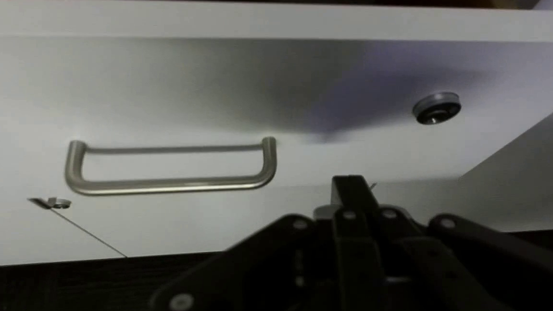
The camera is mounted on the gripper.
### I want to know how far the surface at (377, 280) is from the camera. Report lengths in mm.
85 mm, roughly.

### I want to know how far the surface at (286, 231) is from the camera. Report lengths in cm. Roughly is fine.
About 11 cm from the camera.

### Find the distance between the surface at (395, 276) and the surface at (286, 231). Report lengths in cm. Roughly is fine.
Close to 4 cm.

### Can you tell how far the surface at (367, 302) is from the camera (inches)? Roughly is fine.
Approximately 3 in.

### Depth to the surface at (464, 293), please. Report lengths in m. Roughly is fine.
Roughly 0.08 m.

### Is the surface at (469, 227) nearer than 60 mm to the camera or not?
No.

